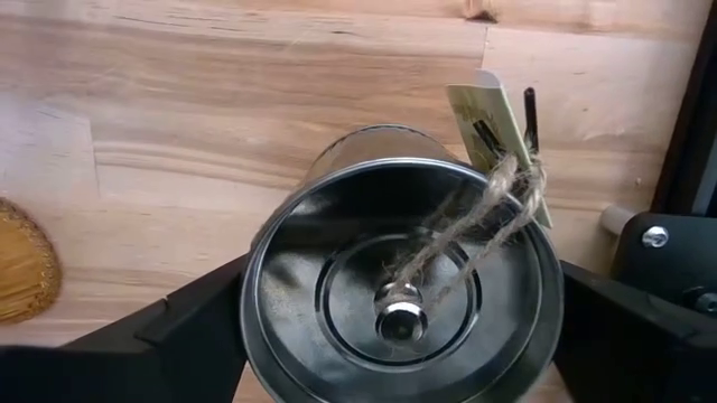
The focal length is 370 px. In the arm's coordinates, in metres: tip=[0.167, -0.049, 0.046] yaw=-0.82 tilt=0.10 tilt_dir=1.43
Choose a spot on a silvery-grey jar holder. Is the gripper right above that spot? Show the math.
Silvery-grey jar holder: at (404, 292)
Spot straight below the gripper: (401, 264)
Gap right in the picture ~ 0.000 m
Gap up in the picture ~ 0.006 m (measured in the arm's xy plane; from this camera angle, the point appears below the landing spot)
Picture right, in the arm's axes = (cos(yaw), sin(yaw)) = (cos(-0.82), sin(-0.82)) = (0.682, -0.731)
Picture up, in the arm's axes = (-sin(yaw), cos(yaw)) = (0.731, 0.682)
Move = gap right * picture right + gap up * picture up = 0.000 * (0.682, -0.731) + 0.006 * (0.731, 0.682) = (0.004, 0.004) m
New position = tip + move = (0.167, -0.049) + (0.004, 0.004) = (0.171, -0.045) m
Distance to move = sqrt(0.004**2 + 0.004**2) = 0.006 m
Lined up (within 0.02 m)? 0.006 < 0.02, so yes
